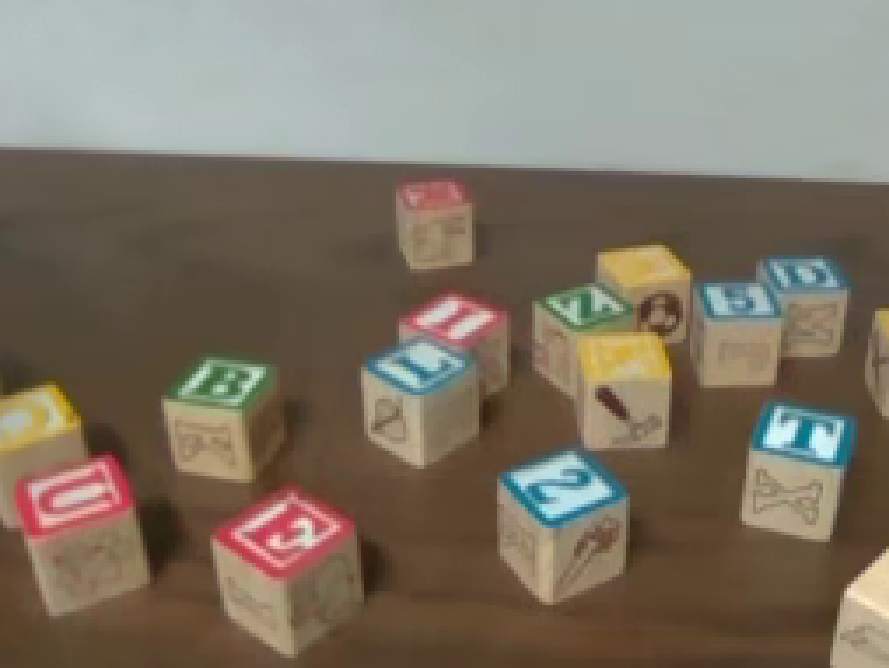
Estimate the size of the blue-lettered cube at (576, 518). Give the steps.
True size ≈ 4.1 cm
Opposite edges: (503, 548), (627, 499)
Apparent size = √((627 − 503)² + (548 − 499)²) = 133 px
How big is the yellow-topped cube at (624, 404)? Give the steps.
True size ≈ 4.0 cm
Opposite edges: (624, 334), (624, 445)
Apparent size = 445 − 334 = 111 px
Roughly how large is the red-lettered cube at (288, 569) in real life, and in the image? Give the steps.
True size ≈ 4.3 cm
Opposite edges: (230, 609), (352, 527)
Apparent size = √((352 − 230)² + (609 − 527)²) = 147 px
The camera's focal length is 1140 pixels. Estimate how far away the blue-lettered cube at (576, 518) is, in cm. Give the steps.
Distance = focal length × true size ÷ apparent size = 1140 × 4.1 ÷ 133 = 35.1 cm
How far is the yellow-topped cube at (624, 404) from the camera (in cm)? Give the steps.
Distance = focal length × true size ÷ apparent size = 1140 × 4.0 ÷ 111 = 41.1 cm
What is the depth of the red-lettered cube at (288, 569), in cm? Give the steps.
Distance = focal length × true size ÷ apparent size = 1140 × 4.3 ÷ 147 = 33.3 cm
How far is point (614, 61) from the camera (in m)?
0.592
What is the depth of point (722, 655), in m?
0.324
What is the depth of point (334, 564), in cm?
31.8
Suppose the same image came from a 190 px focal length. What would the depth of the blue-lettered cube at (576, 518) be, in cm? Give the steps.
Distance = focal length × true size ÷ apparent size = 190 × 4.1 ÷ 133 = 5.9 cm
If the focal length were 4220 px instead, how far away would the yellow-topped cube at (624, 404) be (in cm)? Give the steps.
Distance = focal length × true size ÷ apparent size = 4220 × 4.0 ÷ 111 = 152.1 cm
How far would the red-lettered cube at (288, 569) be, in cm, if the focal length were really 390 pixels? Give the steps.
Distance = focal length × true size ÷ apparent size = 390 × 4.3 ÷ 147 = 11.4 cm
